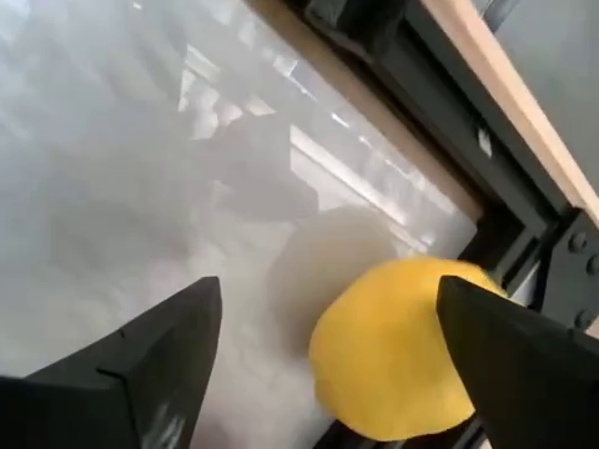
**I need to know if the yellow fruit seen at (394,362) is closer than 50 millimetres to the camera. Reply YES or NO.**
NO

**I need to know if the spot at (104,87) is closer than 150 millimetres to the camera. Reply YES or NO.**
YES

**I need to know if the spot at (306,241) is closer than 300 millimetres to the camera. Reply YES or NO.**
YES

**I need to know if the spot at (340,96) is closer than 170 millimetres to the camera. Reply YES or NO.**
YES

